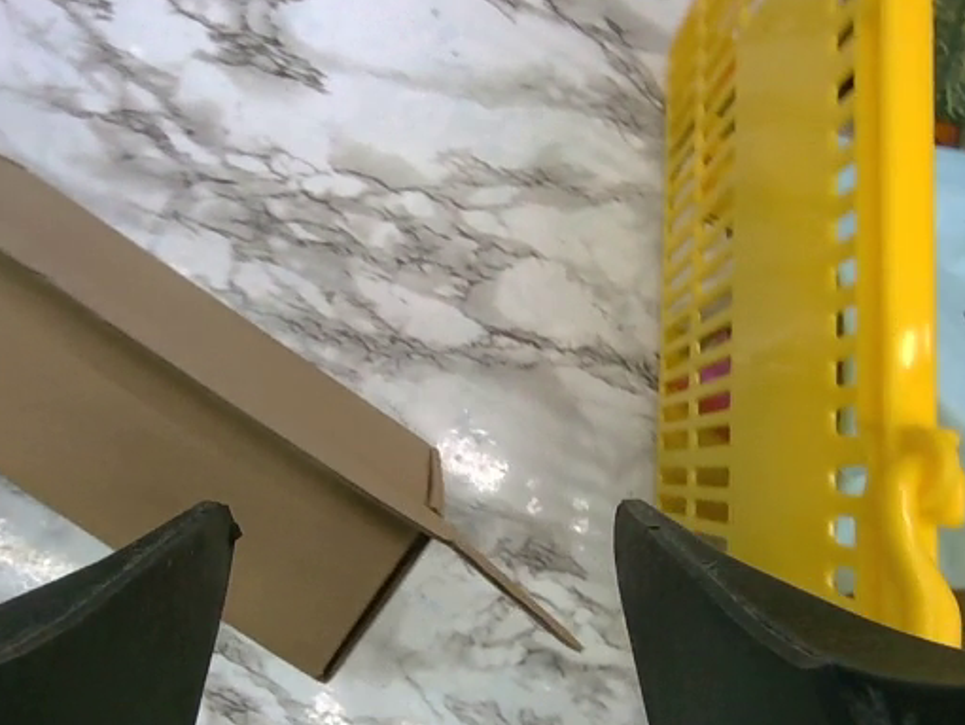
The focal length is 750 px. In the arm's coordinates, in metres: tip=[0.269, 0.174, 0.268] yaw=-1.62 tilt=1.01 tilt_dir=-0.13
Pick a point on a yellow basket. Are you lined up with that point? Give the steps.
Yellow basket: pixel (808, 460)
Going straight down, the gripper lands at: (401, 517)
Error right in the picture ~ 0.137 m
Error up in the picture ~ 0.018 m
Picture right, in the arm's axes = (cos(yaw), sin(yaw)) = (cos(-1.62), sin(-1.62)) = (-0.049, -0.999)
Picture up, in the arm's axes = (-sin(yaw), cos(yaw)) = (0.999, -0.049)
Move = error right * picture right + error up * picture up = 0.137 * (-0.049, -0.999) + 0.018 * (0.999, -0.049) = (0.011, -0.138) m
New position = tip + move = (0.269, 0.174) + (0.011, -0.138) = (0.280, 0.036) m
Distance to move = sqrt(0.011**2 + (-0.138)**2) = 0.138 m
Lined up (within 0.02 m)? 0.138 >= 0.02, so no
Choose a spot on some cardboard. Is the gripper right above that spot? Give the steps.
Cardboard: pixel (0, 315)
Going straight down, the gripper lands at: (401, 517)
Error right in the picture ~ -0.111 m
Error up in the picture ~ 0.057 m
Picture right, in the arm's axes = (cos(yaw), sin(yaw)) = (cos(-1.62), sin(-1.62)) = (-0.049, -0.999)
Picture up, in the arm's axes = (-sin(yaw), cos(yaw)) = (0.999, -0.049)
Move = error right * picture right + error up * picture up = -0.111 * (-0.049, -0.999) + 0.057 * (0.999, -0.049) = (0.062, 0.108) m
New position = tip + move = (0.269, 0.174) + (0.062, 0.108) = (0.331, 0.282) m
Distance to move = sqrt(0.062**2 + 0.108**2) = 0.125 m
Lined up (within 0.02 m)? 0.125 >= 0.02, so no
